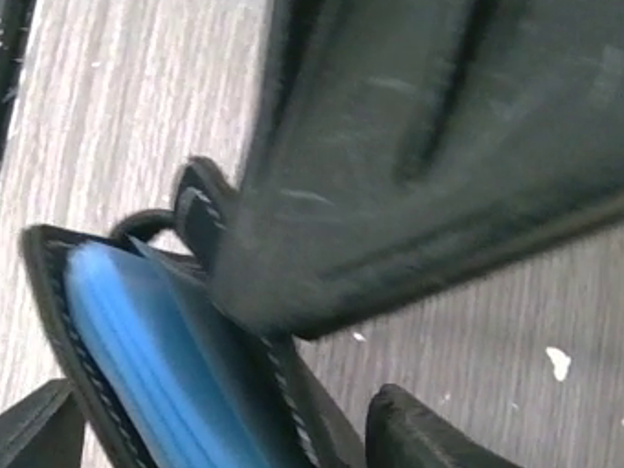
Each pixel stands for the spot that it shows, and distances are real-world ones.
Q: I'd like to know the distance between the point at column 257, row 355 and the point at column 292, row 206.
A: 0.027 m
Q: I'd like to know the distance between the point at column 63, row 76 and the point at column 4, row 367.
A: 0.101 m
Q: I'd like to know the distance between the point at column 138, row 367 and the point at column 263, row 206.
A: 0.031 m
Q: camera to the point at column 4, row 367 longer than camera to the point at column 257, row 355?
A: yes
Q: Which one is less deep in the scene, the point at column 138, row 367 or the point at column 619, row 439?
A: the point at column 138, row 367
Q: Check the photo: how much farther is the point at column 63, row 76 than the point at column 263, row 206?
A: 0.162 m
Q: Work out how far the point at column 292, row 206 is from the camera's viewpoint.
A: 0.105 m
